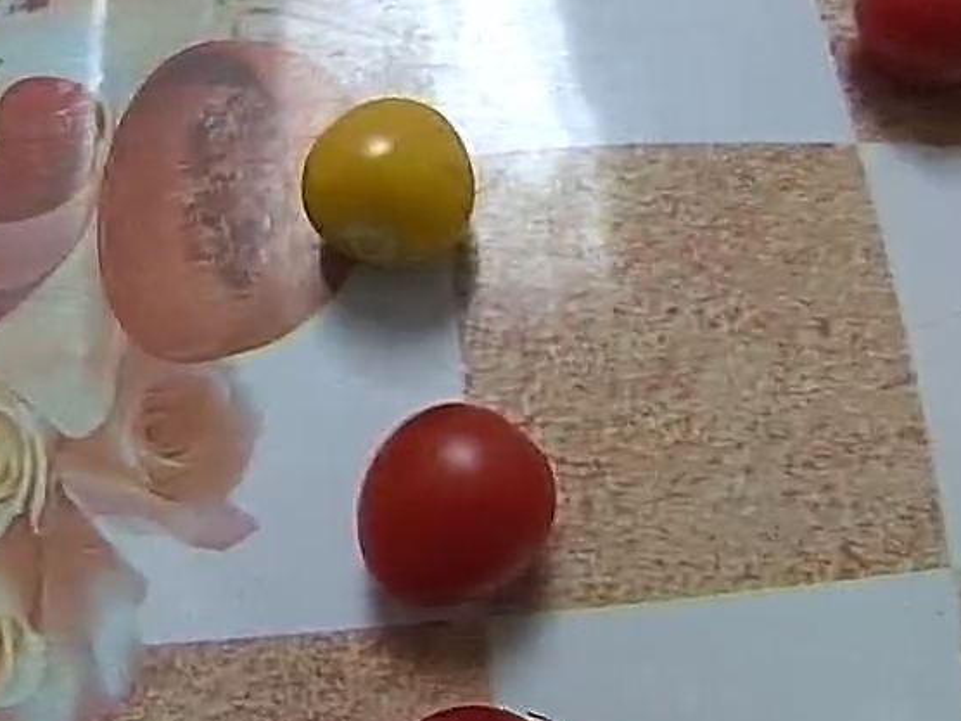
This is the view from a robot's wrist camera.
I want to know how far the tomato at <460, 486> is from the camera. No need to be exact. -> 5 inches
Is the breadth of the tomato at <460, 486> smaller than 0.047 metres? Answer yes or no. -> yes
